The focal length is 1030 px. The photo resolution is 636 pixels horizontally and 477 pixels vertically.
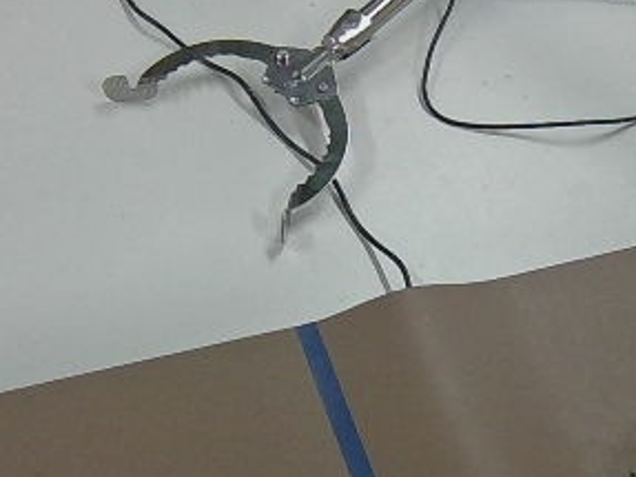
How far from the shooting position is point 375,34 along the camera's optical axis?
0.719 metres

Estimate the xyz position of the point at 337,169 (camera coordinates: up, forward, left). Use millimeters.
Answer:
(45, 683, -13)

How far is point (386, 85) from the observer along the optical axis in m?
0.734

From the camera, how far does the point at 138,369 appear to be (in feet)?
1.512

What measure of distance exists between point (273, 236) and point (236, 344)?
179 millimetres

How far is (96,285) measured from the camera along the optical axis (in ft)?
2.000

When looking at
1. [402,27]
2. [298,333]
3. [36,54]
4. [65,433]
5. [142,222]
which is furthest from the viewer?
[402,27]

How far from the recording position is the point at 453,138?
712 millimetres

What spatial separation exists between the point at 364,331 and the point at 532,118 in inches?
12.22

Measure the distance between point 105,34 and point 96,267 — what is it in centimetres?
19.3

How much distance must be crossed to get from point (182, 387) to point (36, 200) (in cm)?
22.9

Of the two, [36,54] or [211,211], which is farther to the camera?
[36,54]

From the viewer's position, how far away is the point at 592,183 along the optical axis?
70.3cm

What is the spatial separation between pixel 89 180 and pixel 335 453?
0.285 m

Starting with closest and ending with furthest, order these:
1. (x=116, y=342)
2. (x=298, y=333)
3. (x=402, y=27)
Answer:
(x=298, y=333)
(x=116, y=342)
(x=402, y=27)

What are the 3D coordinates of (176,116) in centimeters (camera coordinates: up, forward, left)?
(7.9, 69.3, 9.2)

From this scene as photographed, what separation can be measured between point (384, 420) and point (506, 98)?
0.352 metres

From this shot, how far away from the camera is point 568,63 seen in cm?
77.0

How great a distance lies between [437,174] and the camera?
0.692 meters

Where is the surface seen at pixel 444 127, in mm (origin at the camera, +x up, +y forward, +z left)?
(77, 717, -88)

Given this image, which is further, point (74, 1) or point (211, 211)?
point (74, 1)

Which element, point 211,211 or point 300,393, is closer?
point 300,393

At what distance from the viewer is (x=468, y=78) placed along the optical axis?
2.452ft
